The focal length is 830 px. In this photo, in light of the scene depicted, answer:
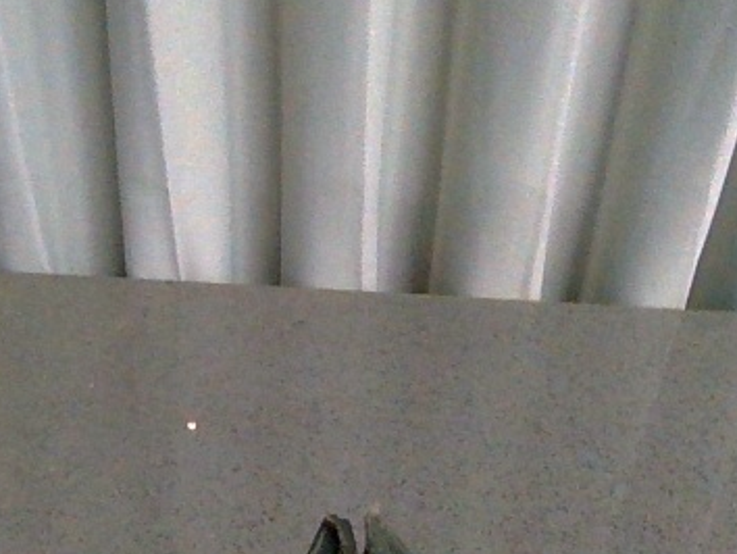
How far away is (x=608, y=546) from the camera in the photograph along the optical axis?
17.41 inches

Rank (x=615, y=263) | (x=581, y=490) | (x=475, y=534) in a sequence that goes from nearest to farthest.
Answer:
(x=475, y=534), (x=581, y=490), (x=615, y=263)

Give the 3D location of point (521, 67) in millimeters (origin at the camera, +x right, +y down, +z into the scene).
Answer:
(105, -144, 613)

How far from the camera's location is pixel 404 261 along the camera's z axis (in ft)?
2.35

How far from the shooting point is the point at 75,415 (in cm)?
51.9

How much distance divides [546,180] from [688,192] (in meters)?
0.10

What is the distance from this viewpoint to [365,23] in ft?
1.96

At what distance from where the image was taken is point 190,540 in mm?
421

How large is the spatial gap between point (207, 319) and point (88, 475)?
0.689 ft

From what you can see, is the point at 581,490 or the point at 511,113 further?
the point at 511,113

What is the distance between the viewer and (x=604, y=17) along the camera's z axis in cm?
61.7

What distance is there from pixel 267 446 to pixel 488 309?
26.7 centimetres

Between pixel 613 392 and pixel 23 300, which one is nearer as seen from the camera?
pixel 613 392

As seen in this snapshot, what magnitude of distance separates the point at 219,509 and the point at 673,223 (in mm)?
417

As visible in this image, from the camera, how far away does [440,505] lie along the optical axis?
1.521 feet

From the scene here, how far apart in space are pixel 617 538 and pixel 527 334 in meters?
0.24

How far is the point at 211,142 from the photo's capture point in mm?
647

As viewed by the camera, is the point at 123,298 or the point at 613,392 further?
the point at 123,298

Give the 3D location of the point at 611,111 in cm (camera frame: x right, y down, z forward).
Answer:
(18.0, -12.2, 66.2)

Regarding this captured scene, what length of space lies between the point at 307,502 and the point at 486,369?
200mm

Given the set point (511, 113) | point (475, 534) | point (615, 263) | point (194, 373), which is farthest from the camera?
point (615, 263)

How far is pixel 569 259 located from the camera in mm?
721

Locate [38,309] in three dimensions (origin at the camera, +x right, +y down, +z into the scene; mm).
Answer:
(-268, 26, 653)
